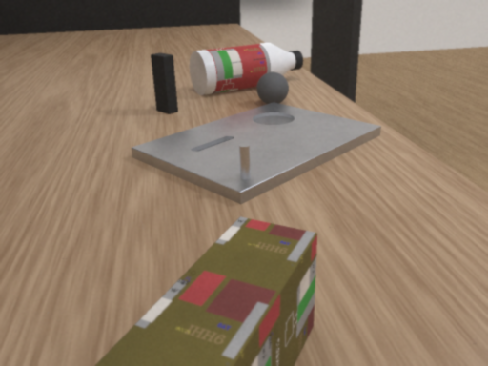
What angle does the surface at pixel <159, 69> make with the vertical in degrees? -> 0 deg.
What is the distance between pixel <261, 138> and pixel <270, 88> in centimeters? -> 14.9 cm.
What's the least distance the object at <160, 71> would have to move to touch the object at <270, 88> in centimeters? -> 10.6 cm.
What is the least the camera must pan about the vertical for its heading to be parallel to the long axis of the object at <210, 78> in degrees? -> 62 deg.
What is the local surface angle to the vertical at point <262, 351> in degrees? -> 0 deg.
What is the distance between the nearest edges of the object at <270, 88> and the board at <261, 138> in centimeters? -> 1.0 cm.
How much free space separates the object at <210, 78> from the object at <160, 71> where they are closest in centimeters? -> 6.7 cm.
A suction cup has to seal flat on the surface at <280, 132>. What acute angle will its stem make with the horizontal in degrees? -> 90 deg.
